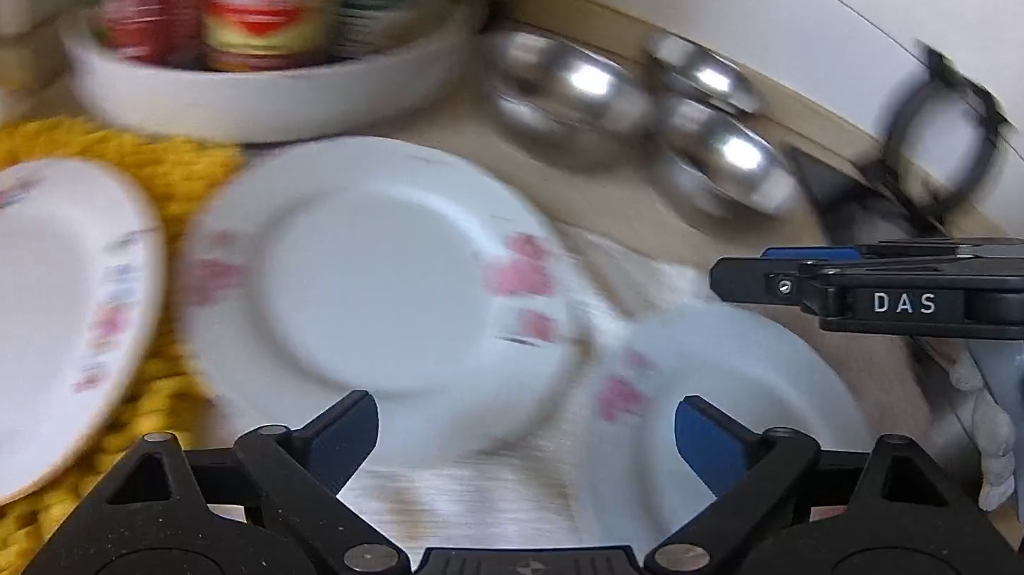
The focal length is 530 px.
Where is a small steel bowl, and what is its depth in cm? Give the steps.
Position in the image: (607, 114)
Edge pixels: (486, 70), (643, 139)
Size in pixels = √((643 - 486)² + (139 - 70)²) = 171 px
True size ≈ 10.8 cm
Distance = focal length × true size / size in pixels = 530 × 10.8 / 171 = 33.5 cm
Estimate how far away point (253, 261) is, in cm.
20.7
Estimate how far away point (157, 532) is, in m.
0.053
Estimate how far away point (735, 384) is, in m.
0.249
